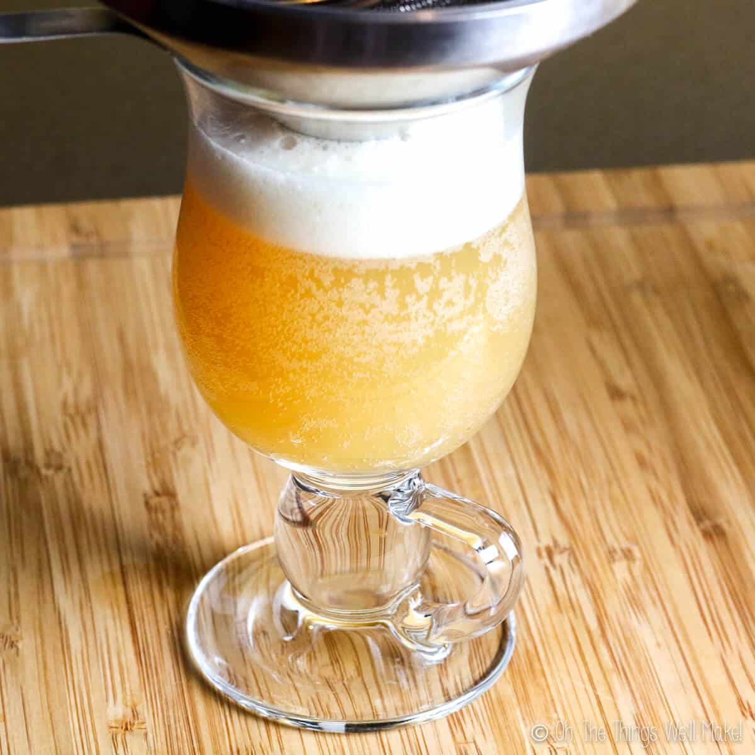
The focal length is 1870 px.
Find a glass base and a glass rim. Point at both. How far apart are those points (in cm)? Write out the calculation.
Glass base: pixel (333, 650), depth ≈ 46.0 cm
Glass rim: pixel (348, 112), depth ≈ 37.1 cm
Gap across the image ≈ 12.0 cm
Depth gap = 46.0 - 37.1 = 8.9 cm
Distance = sqrt(gap across the image^2 + depth gap^2) = sqrt(12.0^2 + 8.9^2) = 14.9 cm
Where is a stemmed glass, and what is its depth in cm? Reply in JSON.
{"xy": [358, 393], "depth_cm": 40.4}
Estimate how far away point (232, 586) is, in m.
0.479
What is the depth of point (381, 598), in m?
0.464
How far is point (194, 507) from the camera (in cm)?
49.5
